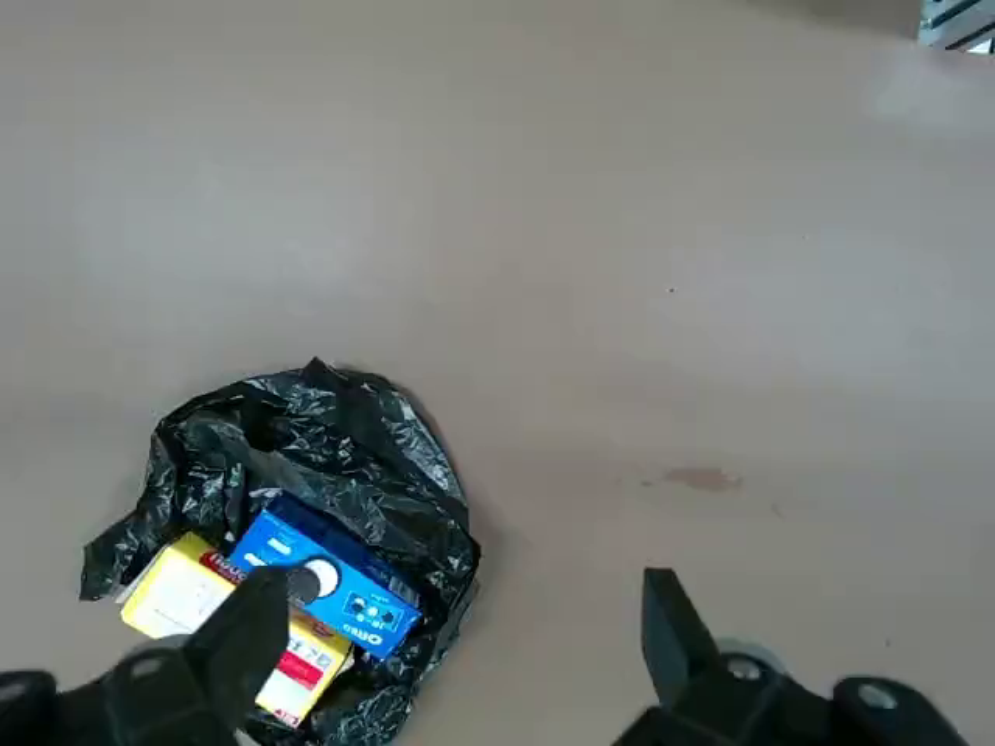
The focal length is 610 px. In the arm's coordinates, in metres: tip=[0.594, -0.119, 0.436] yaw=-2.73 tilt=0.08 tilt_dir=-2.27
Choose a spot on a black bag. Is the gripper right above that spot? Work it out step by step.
Black bag: pixel (322, 434)
Spot straight below the gripper: (469, 392)
Offset right in the image ≈ -0.123 m
Offset up in the image ≈ -0.026 m
Image right, in the arm's axes = (cos(yaw), sin(yaw)) = (cos(-2.73), sin(-2.73)) = (-0.916, -0.400)
Image up, in the arm's axes = (-sin(yaw), cos(yaw)) = (0.400, -0.916)
Move = offset right × image right + offset up × image up = -0.123 × (-0.916, -0.400) + (-0.026) × (0.400, -0.916) = (0.102, 0.073) m
Goal = tip + move = (0.594, -0.119) + (0.102, 0.073) = (0.696, -0.046) m
Length of the move = √(0.102² + 0.073²) = 0.125 m
Lined up (within 0.02 m)? 0.125 ≥ 0.02, so no
